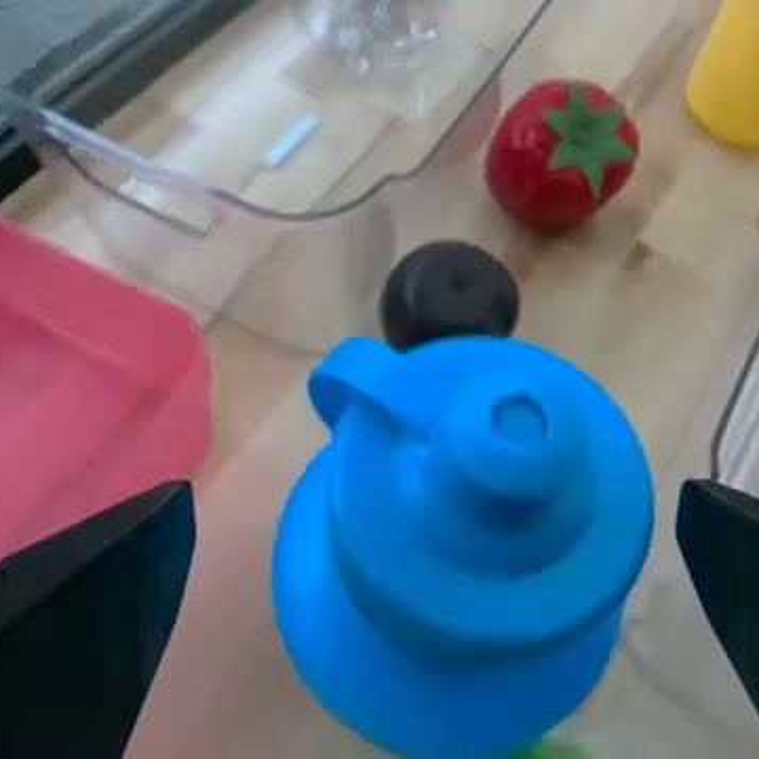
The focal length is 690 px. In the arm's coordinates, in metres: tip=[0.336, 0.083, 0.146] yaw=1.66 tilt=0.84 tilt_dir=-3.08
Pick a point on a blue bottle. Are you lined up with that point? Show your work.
Blue bottle: at (469, 519)
Going straight down, the gripper lands at: (441, 505)
Offset right in the image ≈ 0.001 m
Offset up in the image ≈ -0.009 m
Image right, in the arm's axes = (cos(yaw), sin(yaw)) = (cos(1.66), sin(1.66)) = (-0.089, 0.996)
Image up, in the arm's axes = (-sin(yaw), cos(yaw)) = (-0.996, -0.089)
Move = offset right × image right + offset up × image up = 0.001 × (-0.089, 0.996) + (-0.009) × (-0.996, -0.089) = (0.009, 0.002) m
Target = tip + move = (0.336, 0.083) + (0.009, 0.002) = (0.345, 0.085) m
Length of the move = √(0.009² + 0.002²) = 0.009 m
Lined up (within 0.02 m)? 0.009 < 0.02, so yes
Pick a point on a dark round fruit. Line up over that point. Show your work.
Dark round fruit: at (450, 292)
Going straight down, the gripper lands at: (441, 505)
Offset right in the image ≈ 0.021 m
Offset up in the image ≈ 0.122 m
Image right, in the arm's axes = (cos(yaw), sin(yaw)) = (cos(1.66), sin(1.66)) = (-0.089, 0.996)
Image up, in the arm's axes = (-sin(yaw), cos(yaw)) = (-0.996, -0.089)
Move = offset right × image right + offset up × image up = 0.021 × (-0.089, 0.996) + 0.122 × (-0.996, -0.089) = (-0.123, 0.010) m
Target = tip + move = (0.336, 0.083) + (-0.123, 0.010) = (0.213, 0.093) m
Length of the move = √((-0.123)² + 0.010²) = 0.123 m
Lined up to begin with (within 0.02 m)? 0.123 ≥ 0.02, so no
